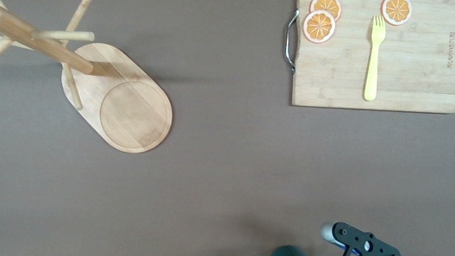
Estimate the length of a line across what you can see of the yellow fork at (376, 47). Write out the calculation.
Real size ≈ 15.8 cm
Edges: (370, 100), (380, 15)
Size in the image = √((380 − 370)² + (100 − 15)²) = 86 px
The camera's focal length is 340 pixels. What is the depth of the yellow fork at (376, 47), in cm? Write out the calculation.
Distance = focal length × real size ÷ size in the image = 340 × 15.8 ÷ 86 = 62.5 cm
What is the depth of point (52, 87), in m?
0.59
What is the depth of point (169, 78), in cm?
61.1
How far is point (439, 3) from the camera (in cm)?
62.6
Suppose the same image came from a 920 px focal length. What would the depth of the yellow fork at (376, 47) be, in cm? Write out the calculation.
Distance = focal length × real size ÷ size in the image = 920 × 15.8 ÷ 86 = 169.0 cm
